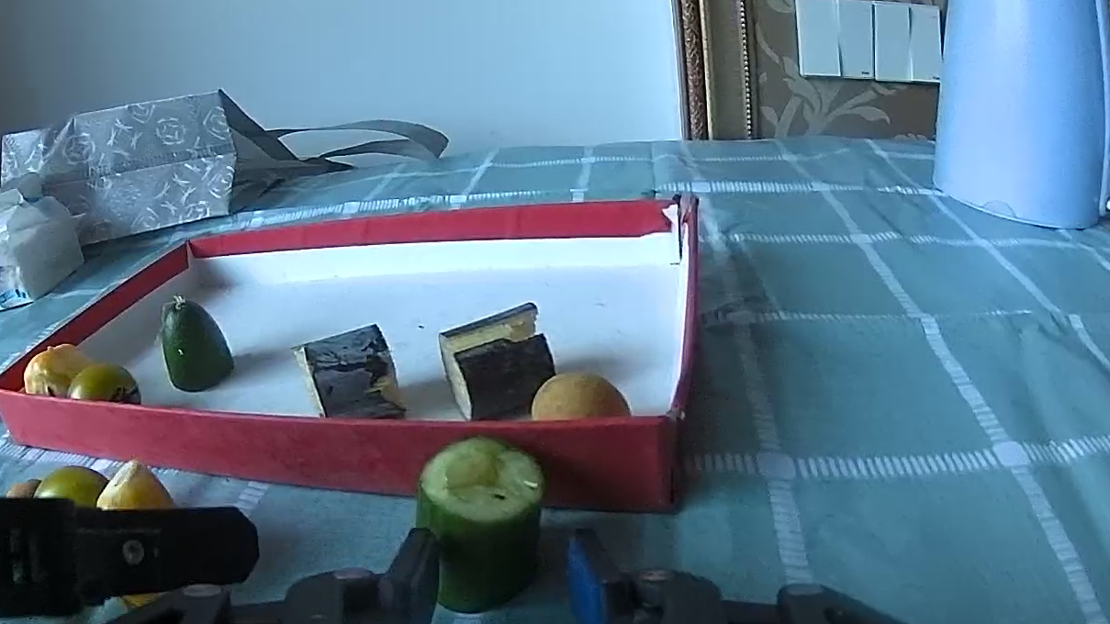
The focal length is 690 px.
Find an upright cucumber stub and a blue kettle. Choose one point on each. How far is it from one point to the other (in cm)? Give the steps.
Upright cucumber stub: at (483, 524), depth ≈ 14.8 cm
Blue kettle: at (1032, 70), depth ≈ 32.8 cm
Offset across the image ≈ 44.3 cm
Depth offset = 32.8 - 14.8 = 18.0 cm
Straight-line distance = √(offset across the image² + depth offset²) = √(44.3² + 18.0²) = 47.8 cm
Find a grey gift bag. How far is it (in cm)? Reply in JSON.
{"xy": [132, 161], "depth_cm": 55.6}
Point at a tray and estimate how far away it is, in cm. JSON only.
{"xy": [343, 451], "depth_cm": 21.1}
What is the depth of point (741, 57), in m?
0.62
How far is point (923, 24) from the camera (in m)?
0.56
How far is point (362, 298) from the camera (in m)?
0.36
